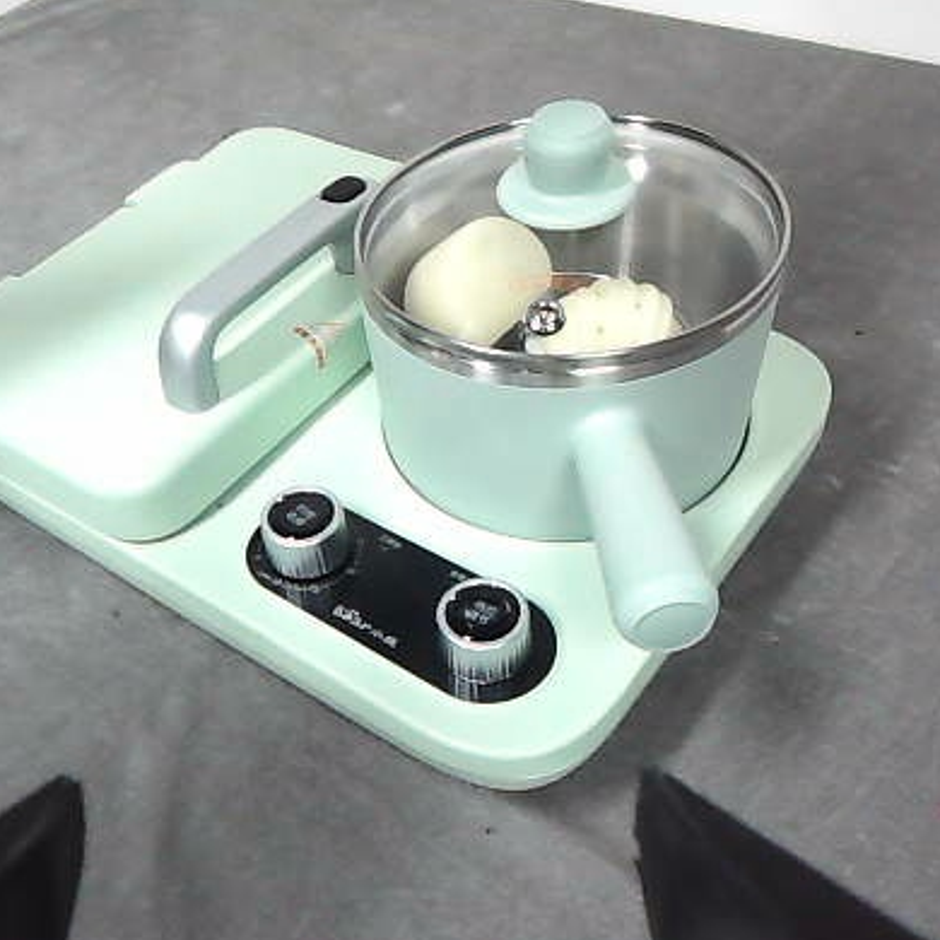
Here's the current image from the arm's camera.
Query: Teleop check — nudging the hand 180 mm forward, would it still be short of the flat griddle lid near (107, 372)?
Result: Yes
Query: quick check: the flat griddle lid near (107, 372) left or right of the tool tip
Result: Left.
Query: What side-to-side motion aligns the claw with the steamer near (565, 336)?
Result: I'd say 74 mm right.
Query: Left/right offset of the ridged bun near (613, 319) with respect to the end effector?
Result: 91 mm right or so.
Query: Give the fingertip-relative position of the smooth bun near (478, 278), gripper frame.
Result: Head 47 mm right, 18 mm up and 322 mm forward.
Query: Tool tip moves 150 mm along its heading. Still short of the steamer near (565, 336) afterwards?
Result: Yes
